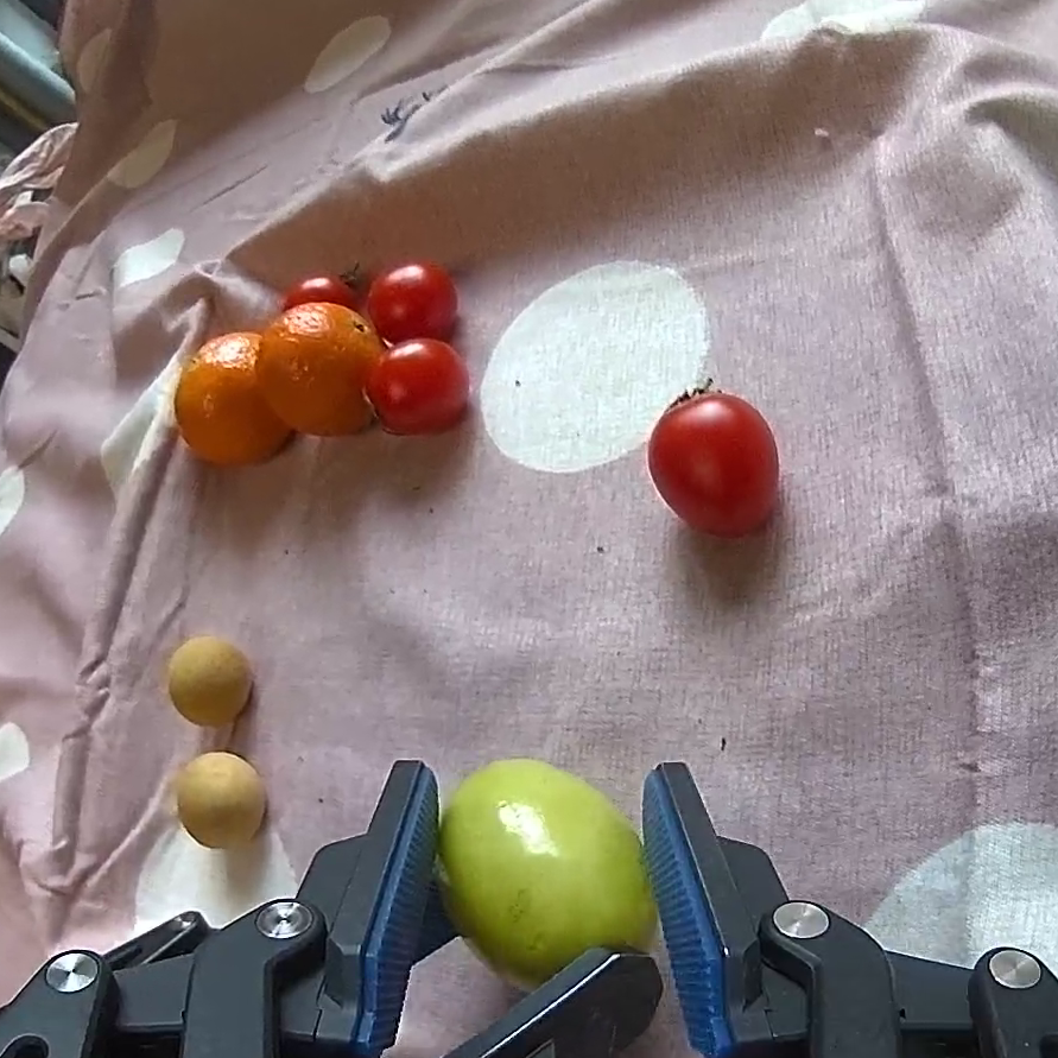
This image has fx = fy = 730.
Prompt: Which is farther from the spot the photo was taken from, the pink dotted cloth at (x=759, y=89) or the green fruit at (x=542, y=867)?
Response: the pink dotted cloth

